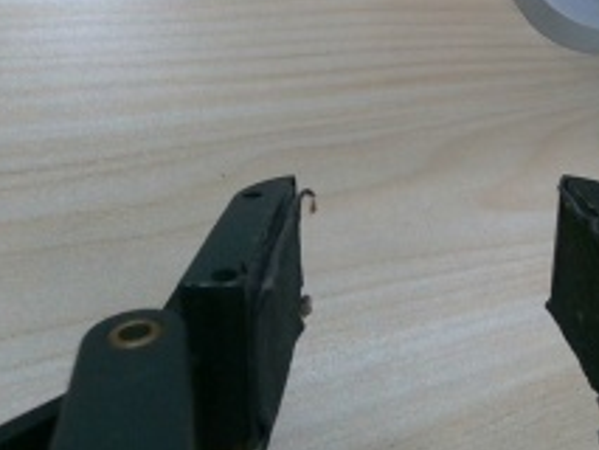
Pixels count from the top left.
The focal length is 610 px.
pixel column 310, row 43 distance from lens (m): 0.20
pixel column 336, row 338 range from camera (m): 0.15
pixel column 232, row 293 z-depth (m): 0.07
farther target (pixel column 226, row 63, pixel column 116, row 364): pixel column 226, row 63
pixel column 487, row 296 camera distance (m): 0.16
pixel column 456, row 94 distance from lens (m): 0.20
